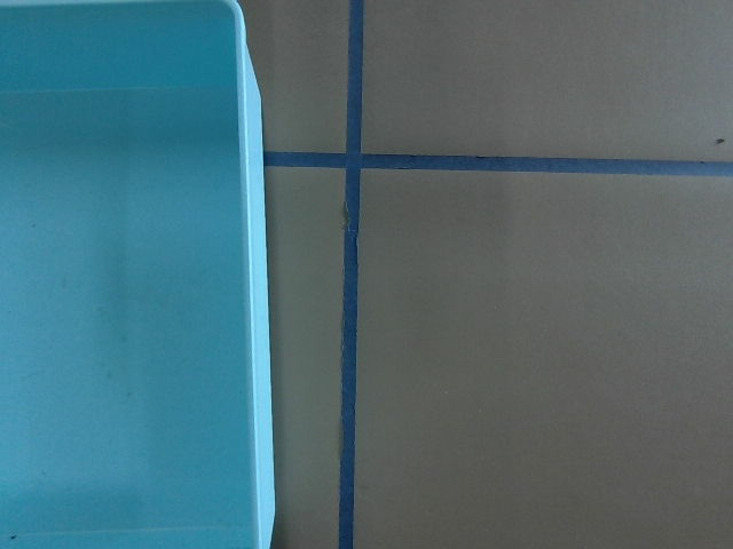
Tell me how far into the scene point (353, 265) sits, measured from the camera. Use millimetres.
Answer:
374 millimetres.
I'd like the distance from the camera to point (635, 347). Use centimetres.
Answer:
37.9 centimetres.
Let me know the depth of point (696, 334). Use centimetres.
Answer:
38.1 centimetres.
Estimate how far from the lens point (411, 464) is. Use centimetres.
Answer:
37.4 centimetres.
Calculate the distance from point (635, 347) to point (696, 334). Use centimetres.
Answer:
4.7 centimetres.
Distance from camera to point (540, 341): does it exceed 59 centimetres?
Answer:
No.
